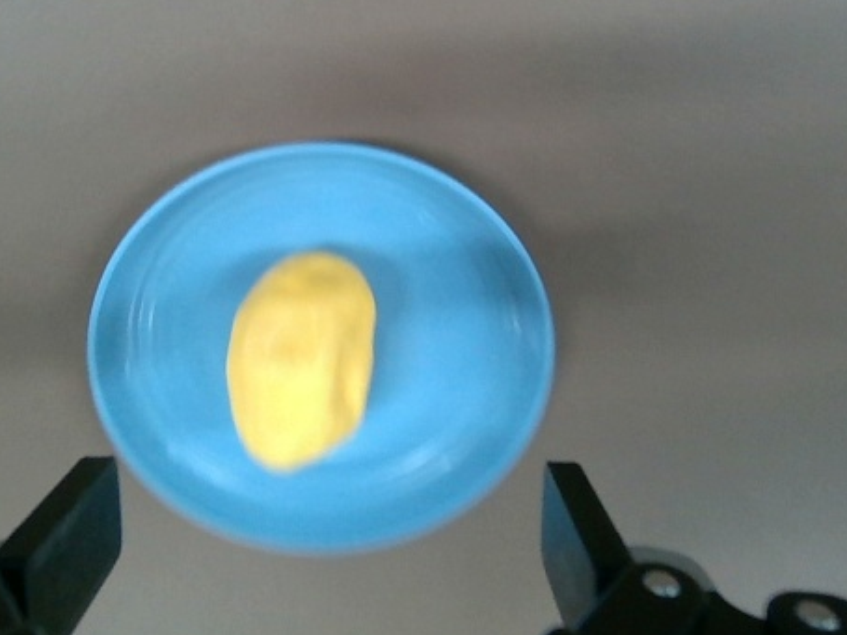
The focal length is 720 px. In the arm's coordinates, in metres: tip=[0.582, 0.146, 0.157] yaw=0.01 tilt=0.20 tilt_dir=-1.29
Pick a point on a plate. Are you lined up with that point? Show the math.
Plate: pixel (466, 337)
Going straight down, the gripper lands at: (337, 263)
Offset right in the image ≈ 0.058 m
Offset up in the image ≈ -0.048 m
Image right, in the arm's axes = (cos(yaw), sin(yaw)) = (cos(0.01), sin(0.01)) = (1.000, 0.010)
Image up, in the arm's axes = (-sin(yaw), cos(yaw)) = (-0.010, 1.000)
Move = offset right × image right + offset up × image up = 0.058 × (1.000, 0.010) + (-0.048) × (-0.010, 1.000) = (0.058, -0.047) m
Target = tip + move = (0.582, 0.146) + (0.058, -0.047) = (0.640, 0.099) m
Distance to move = √(0.058² + (-0.047)²) = 0.075 m
Lined up (within 0.02 m)? 0.075 ≥ 0.02, so no
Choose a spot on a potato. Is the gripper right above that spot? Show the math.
Potato: pixel (300, 343)
Going straight down, the gripper lands at: (337, 263)
Offset right in the image ≈ -0.015 m
Offset up in the image ≈ -0.025 m
Image right, in the arm's axes = (cos(yaw), sin(yaw)) = (cos(0.01), sin(0.01)) = (1.000, 0.010)
Image up, in the arm's axes = (-sin(yaw), cos(yaw)) = (-0.010, 1.000)
Move = offset right × image right + offset up × image up = -0.015 × (1.000, 0.010) + (-0.025) × (-0.010, 1.000) = (-0.015, -0.025) m
Target = tip + move = (0.582, 0.146) + (-0.015, -0.025) = (0.567, 0.121) m
Distance to move = √((-0.015)² + (-0.025)²) = 0.029 m
Lined up (within 0.02 m)? 0.029 ≥ 0.02, so no
